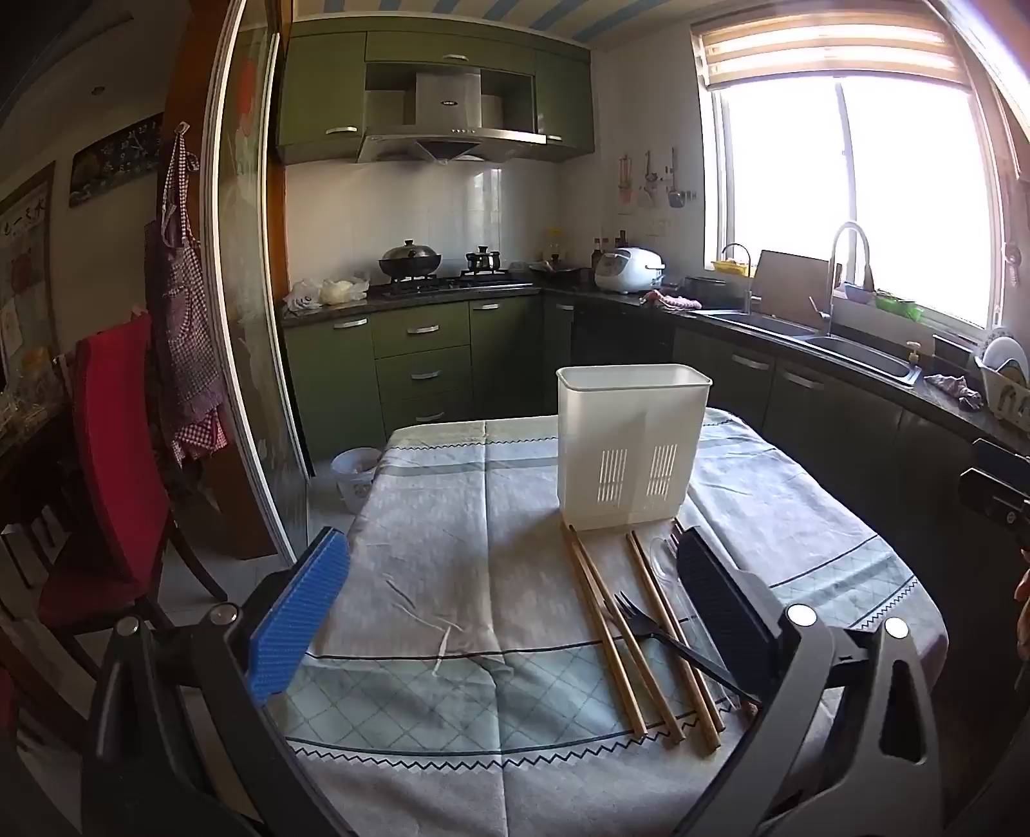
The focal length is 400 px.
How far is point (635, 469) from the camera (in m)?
0.364
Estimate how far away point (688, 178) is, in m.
1.520
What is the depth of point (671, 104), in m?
1.410
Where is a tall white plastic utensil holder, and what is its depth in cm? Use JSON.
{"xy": [627, 422], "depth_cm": 34.0}
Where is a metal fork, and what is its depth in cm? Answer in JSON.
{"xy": [642, 626], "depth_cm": 27.4}
